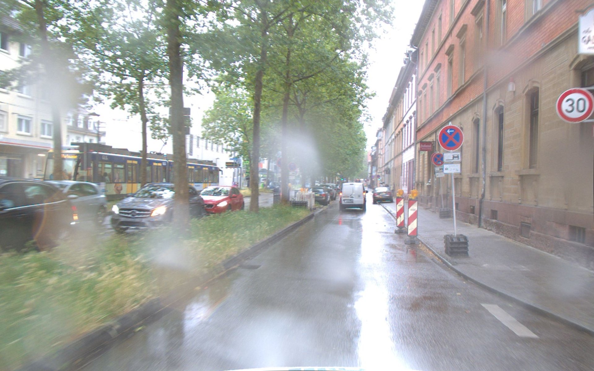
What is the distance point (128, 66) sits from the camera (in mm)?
23508

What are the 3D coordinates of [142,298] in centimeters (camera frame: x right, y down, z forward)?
(-191, 132, 598)

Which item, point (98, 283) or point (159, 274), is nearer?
point (98, 283)

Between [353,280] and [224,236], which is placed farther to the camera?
[224,236]

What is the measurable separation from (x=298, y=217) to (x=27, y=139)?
2752cm

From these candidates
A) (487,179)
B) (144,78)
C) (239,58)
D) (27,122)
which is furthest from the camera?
(27,122)

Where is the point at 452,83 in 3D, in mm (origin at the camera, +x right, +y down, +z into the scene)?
(7325, -4581, 24230)

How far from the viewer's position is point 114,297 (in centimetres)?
552

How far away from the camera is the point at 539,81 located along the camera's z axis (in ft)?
29.6

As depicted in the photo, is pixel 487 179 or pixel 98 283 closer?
pixel 98 283

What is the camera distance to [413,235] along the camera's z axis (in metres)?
14.9

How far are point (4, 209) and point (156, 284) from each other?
12.4 ft

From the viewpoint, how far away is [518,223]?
13.7 metres

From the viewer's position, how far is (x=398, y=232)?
1837 cm

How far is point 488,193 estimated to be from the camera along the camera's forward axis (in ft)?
56.4

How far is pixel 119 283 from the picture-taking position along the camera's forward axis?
5.45 metres

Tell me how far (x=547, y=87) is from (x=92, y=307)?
8.15 m

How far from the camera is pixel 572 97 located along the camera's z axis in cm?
891

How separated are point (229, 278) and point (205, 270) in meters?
2.58

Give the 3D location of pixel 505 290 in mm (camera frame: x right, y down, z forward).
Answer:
(3170, 1595, 7771)

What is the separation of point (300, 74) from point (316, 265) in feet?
64.9

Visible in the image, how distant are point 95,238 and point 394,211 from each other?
11761 mm

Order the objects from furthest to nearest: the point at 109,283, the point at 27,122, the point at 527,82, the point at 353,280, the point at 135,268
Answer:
the point at 27,122
the point at 527,82
the point at 353,280
the point at 135,268
the point at 109,283
